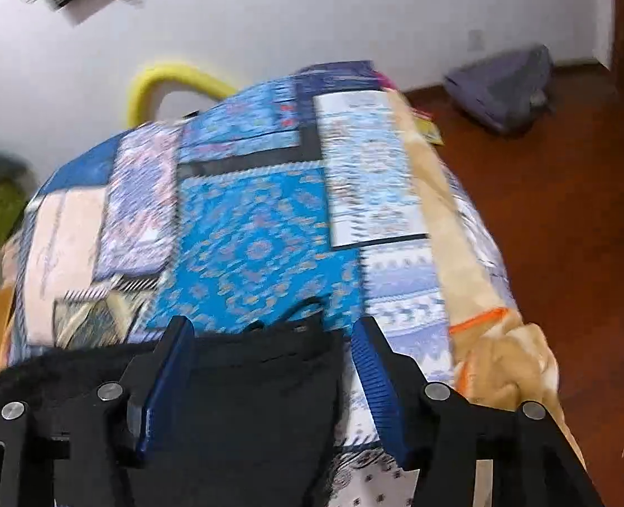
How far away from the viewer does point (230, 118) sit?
1.743 ft

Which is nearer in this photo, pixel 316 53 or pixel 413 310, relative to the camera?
pixel 413 310

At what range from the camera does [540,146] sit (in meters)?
1.039

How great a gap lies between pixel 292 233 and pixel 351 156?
145 mm

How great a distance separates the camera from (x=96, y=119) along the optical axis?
45.86 inches

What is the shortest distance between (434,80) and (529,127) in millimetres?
443

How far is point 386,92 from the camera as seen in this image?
0.525 m

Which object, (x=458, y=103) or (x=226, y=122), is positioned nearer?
(x=226, y=122)

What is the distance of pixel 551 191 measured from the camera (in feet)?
3.073

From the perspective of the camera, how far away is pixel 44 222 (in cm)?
51.8

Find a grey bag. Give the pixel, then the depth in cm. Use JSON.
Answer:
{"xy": [503, 89], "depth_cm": 96.5}

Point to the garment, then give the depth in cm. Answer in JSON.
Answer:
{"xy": [246, 406], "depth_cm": 28.2}

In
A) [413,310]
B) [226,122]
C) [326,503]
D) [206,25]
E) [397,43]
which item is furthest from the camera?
[397,43]

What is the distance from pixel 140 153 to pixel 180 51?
72.9 centimetres

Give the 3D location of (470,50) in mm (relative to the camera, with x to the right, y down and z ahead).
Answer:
(682, -815, 1132)

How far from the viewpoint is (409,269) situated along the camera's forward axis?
38.0cm

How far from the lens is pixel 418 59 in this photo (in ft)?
3.844

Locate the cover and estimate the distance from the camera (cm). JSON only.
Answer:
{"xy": [257, 233], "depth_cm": 45.7}

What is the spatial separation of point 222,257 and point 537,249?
2.911ft

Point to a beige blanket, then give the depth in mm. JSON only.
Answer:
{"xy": [503, 345], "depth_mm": 269}

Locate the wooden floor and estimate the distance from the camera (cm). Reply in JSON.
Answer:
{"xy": [558, 217], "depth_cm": 88.4}

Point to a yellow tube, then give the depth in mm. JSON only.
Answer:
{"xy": [168, 76], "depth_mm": 1076}

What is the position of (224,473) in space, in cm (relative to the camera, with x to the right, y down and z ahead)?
(-7.0, 19.3, 24.8)
